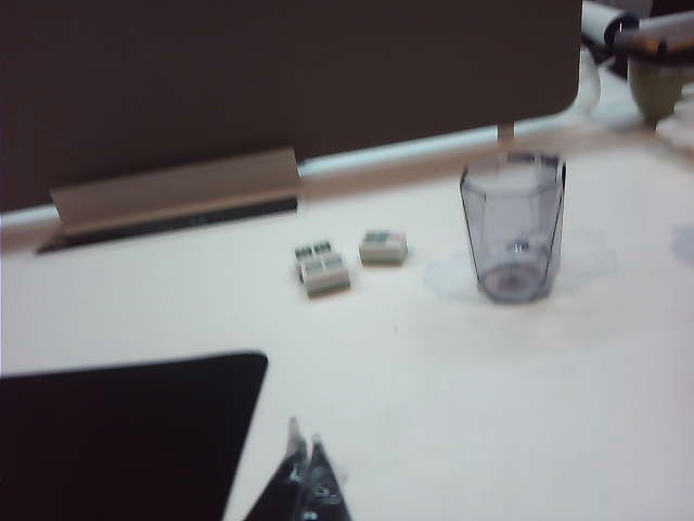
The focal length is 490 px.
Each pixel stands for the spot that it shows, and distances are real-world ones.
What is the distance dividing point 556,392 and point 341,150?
0.517 metres

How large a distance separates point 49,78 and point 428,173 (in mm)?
537

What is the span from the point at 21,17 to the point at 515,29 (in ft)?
2.109

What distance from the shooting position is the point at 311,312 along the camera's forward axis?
1.496 feet

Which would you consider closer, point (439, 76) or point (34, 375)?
point (34, 375)

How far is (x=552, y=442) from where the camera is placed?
0.296 metres

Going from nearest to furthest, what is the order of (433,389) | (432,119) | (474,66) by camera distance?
(433,389) < (474,66) < (432,119)

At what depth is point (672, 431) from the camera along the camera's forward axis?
0.288 metres

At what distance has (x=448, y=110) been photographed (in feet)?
2.353

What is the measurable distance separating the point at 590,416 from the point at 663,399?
0.047m

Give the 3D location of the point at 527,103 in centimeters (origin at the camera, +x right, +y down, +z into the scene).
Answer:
(25.0, -22.3, 71.2)

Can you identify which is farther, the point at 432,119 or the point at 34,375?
the point at 432,119

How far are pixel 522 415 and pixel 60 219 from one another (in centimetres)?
76.8

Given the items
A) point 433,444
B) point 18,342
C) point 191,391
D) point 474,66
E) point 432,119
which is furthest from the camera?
point 432,119

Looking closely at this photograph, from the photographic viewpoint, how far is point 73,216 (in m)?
0.755

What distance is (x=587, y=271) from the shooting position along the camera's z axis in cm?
43.3

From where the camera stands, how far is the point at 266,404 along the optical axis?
1.200 feet

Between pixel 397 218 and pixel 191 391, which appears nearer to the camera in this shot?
pixel 191 391

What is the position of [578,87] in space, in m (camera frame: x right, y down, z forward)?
(0.323, -0.246, 0.710)

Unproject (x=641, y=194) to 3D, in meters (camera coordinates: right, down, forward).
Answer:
(0.309, -0.069, 0.531)

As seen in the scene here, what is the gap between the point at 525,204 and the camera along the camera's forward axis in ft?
1.181

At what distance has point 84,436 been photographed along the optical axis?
1.206 feet

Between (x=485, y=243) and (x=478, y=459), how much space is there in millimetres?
164
